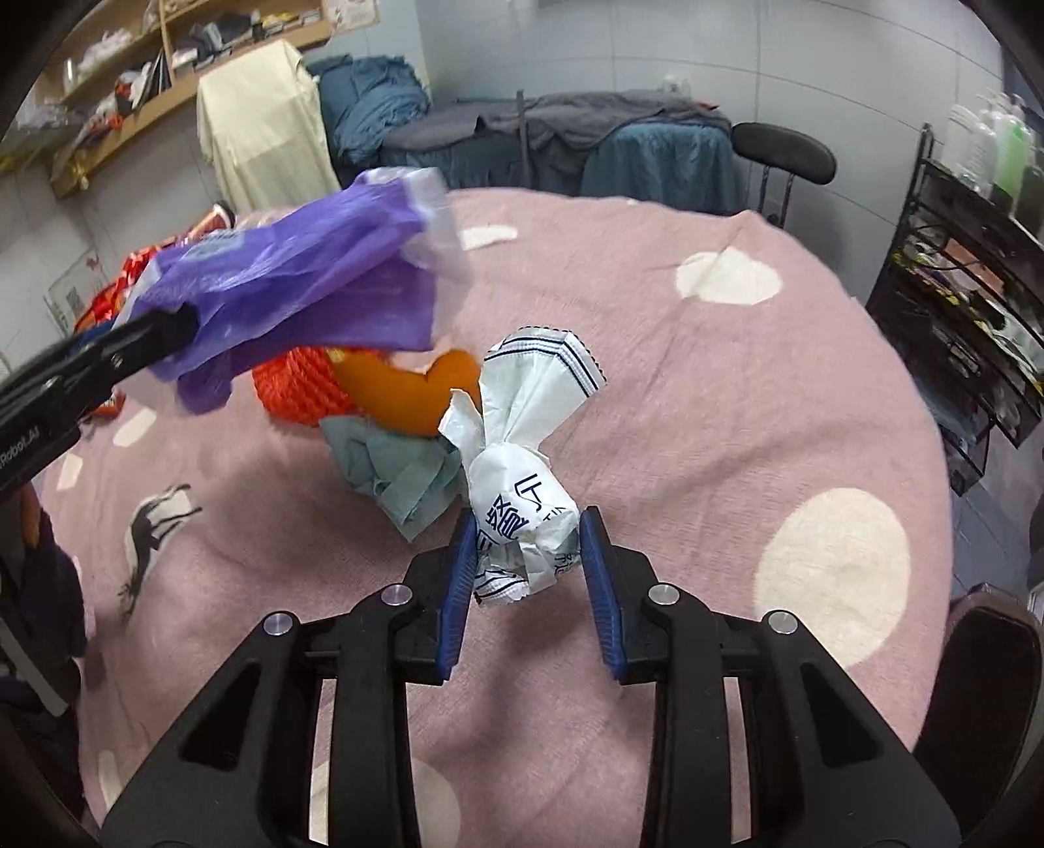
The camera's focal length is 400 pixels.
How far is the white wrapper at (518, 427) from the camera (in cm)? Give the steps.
Actual size ~ 8.6 cm
Edges: (493, 603), (533, 327)
Size in pixels = sqrt((533 - 493)**2 + (603 - 327)**2) = 279 px
Distance = focal length * actual size / size in pixels = 400 * 8.6 / 279 = 12.3 cm
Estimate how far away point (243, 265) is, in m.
0.09
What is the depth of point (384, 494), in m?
0.15
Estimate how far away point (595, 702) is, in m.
0.11
